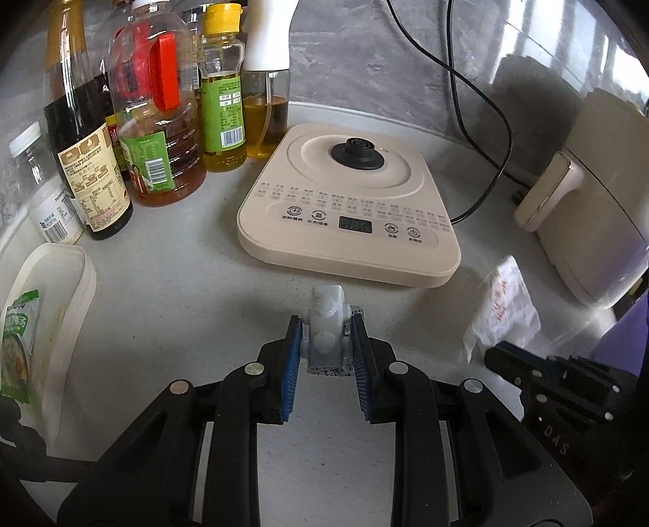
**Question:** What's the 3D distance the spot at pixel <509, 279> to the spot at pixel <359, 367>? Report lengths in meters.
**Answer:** Around 0.163 m, point to point.

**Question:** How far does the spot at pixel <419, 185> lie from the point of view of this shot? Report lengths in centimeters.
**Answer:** That's 22.4 cm.

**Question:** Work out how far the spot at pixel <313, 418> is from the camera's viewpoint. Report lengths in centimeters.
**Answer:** Estimated at 11.4 cm.

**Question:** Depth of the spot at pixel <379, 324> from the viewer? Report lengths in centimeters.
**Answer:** Its depth is about 15.6 cm.

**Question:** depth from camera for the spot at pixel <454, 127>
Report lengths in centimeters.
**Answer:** That's 27.5 cm.

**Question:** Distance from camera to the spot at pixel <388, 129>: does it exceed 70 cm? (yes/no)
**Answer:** no

